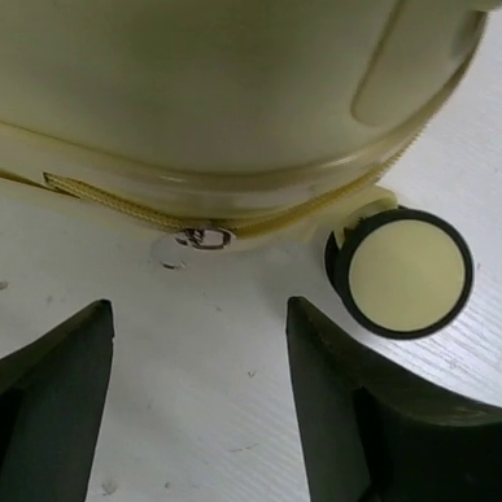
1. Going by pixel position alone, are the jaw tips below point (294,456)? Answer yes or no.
no
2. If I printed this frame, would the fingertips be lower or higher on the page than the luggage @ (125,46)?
lower
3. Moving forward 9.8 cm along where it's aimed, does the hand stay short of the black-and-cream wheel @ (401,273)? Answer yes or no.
no
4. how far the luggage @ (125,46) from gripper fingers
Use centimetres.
8.0 cm
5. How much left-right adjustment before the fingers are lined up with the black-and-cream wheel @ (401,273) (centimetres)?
right: 8.2 cm
